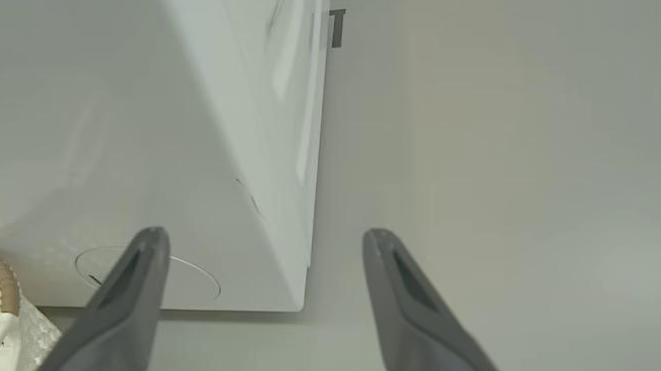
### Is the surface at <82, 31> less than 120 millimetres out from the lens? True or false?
False.

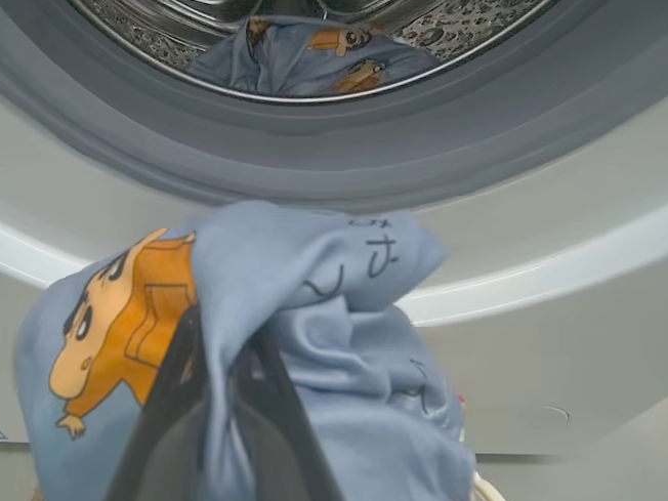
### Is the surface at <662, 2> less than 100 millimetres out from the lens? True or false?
False.

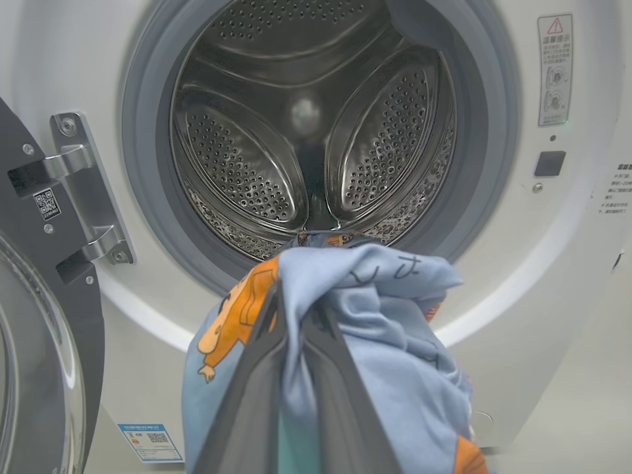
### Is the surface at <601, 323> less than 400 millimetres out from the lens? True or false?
False.

